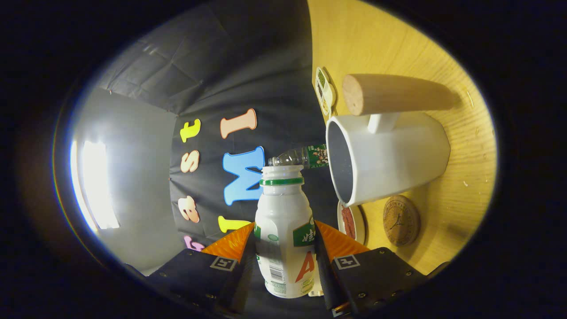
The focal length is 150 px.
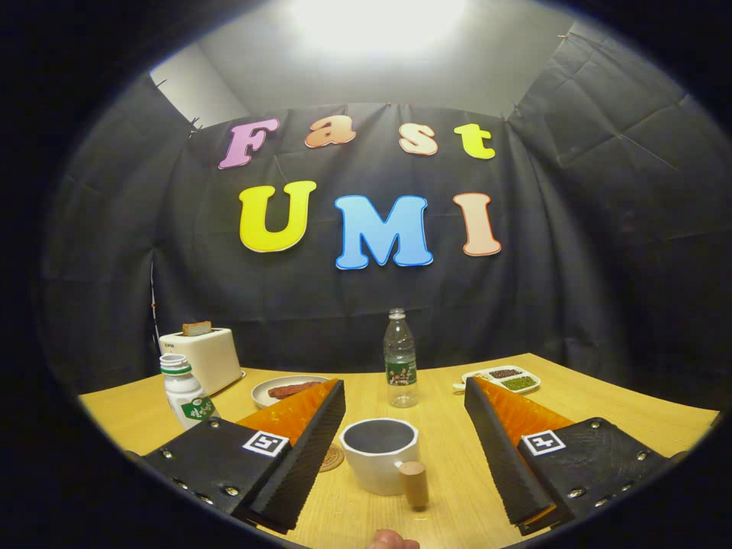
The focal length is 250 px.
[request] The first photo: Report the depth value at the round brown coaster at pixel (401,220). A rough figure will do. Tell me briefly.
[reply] 113 millimetres.
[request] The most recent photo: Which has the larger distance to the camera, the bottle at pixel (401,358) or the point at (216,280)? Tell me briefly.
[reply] The point at (216,280) sits farther back.
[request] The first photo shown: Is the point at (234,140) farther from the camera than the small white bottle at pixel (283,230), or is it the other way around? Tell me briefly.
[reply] Farther: the point at (234,140)
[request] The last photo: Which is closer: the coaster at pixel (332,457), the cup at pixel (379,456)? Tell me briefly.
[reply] Pretty sure it's the cup.
